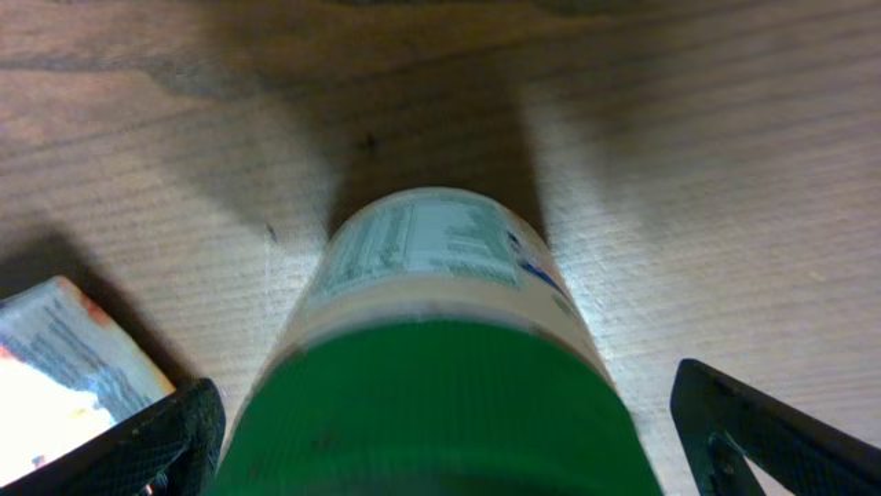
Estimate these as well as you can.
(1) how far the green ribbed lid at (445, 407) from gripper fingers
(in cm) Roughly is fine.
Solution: 5 centimeters.
